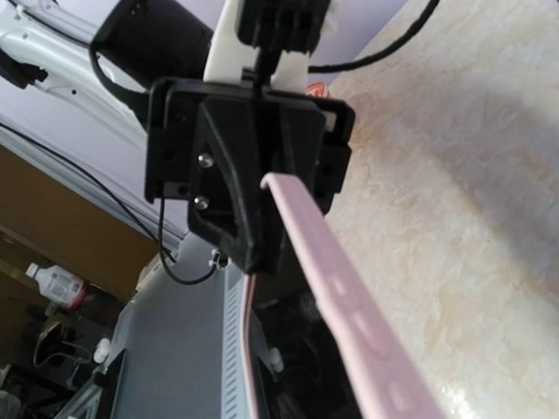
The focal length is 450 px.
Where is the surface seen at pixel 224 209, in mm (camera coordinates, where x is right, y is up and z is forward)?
(-24, 0, 200)

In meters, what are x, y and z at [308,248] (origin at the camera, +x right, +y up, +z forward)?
(0.007, -0.009, 0.102)

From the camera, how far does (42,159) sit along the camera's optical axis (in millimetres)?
784

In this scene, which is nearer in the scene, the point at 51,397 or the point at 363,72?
the point at 363,72

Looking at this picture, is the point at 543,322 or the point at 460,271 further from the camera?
the point at 460,271

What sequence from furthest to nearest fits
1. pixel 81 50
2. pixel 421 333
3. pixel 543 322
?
pixel 81 50 > pixel 421 333 > pixel 543 322

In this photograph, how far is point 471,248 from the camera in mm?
304

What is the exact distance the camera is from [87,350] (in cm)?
304.2

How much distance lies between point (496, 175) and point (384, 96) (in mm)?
249

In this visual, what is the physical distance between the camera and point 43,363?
2891mm

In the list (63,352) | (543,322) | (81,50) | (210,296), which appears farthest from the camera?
(63,352)

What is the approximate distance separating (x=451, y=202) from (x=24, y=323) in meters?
4.83

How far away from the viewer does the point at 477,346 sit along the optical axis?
25.6cm

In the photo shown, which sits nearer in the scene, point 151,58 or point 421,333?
point 151,58

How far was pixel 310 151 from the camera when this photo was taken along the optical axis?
0.595 feet

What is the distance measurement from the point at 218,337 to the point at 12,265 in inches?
196.57

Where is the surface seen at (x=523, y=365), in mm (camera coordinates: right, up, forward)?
(135, -86, 226)

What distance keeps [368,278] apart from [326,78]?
1.484 feet

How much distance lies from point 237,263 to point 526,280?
19.2cm

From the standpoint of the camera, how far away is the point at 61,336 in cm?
298.0

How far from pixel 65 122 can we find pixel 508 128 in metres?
0.71

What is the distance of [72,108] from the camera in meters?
0.74

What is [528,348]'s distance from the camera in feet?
0.75
